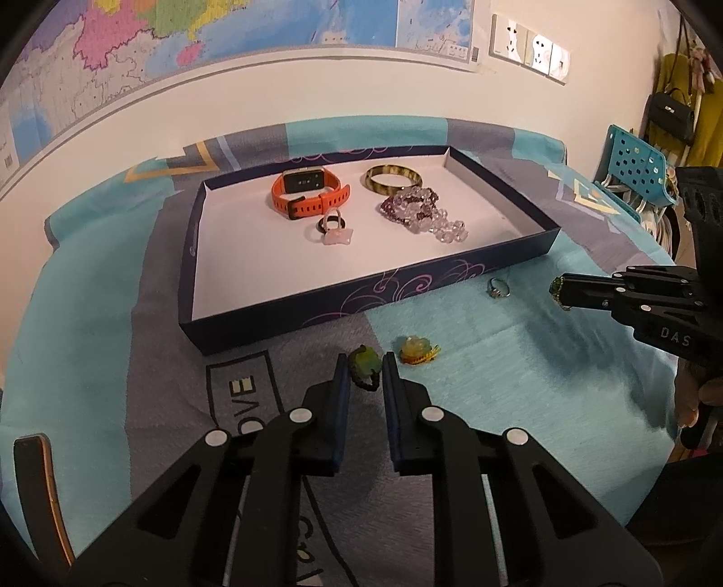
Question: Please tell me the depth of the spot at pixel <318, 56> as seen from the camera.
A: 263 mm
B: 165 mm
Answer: A

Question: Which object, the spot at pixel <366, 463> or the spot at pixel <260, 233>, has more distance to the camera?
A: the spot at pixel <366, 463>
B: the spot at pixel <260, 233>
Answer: B

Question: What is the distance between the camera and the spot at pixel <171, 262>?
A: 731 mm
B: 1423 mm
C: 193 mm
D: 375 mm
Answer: C

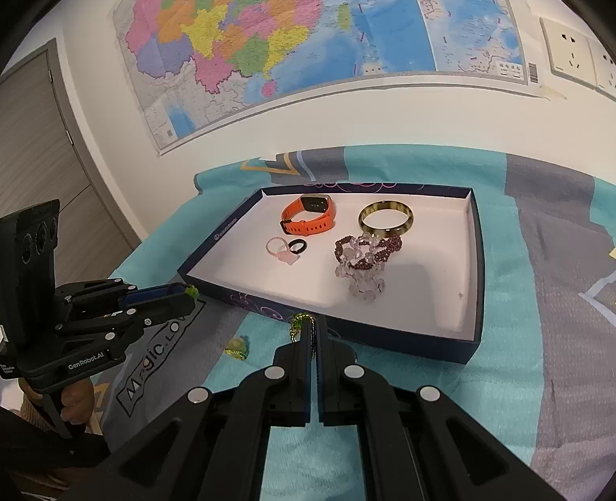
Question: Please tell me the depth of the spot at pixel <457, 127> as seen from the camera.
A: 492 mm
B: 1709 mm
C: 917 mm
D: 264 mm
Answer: D

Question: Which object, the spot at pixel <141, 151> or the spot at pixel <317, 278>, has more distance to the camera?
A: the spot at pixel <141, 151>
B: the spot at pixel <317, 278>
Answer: A

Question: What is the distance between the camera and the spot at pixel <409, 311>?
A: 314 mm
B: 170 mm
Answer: B

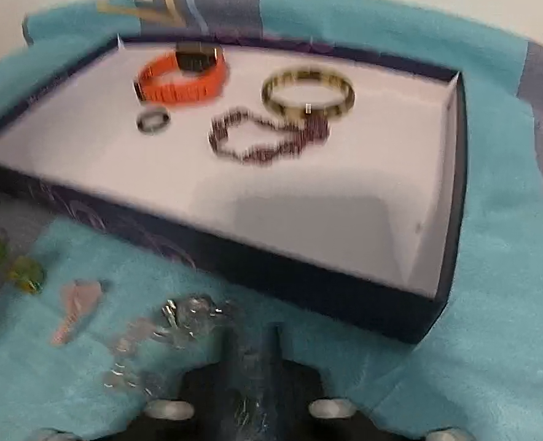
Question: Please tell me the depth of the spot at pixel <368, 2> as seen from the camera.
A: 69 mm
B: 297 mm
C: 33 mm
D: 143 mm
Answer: B

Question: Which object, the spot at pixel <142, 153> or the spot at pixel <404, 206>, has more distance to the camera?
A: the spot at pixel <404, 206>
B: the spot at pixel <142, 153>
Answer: B

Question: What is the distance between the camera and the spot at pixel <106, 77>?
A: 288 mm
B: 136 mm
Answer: A

